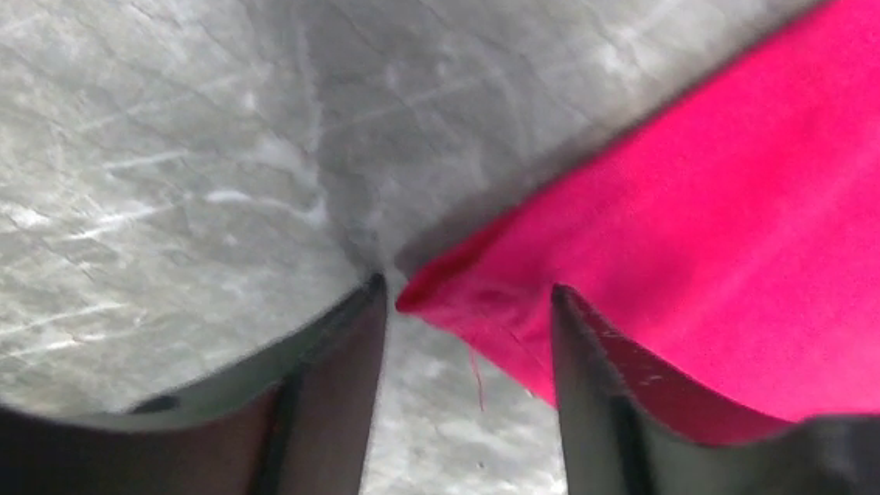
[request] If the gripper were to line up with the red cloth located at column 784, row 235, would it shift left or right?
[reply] In the photo, the red cloth located at column 784, row 235 is found to the right of the gripper.
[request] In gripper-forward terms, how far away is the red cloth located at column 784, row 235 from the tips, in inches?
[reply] The forward distance from the fingertips along the gripper's axis to the red cloth located at column 784, row 235 is 0.6 in.
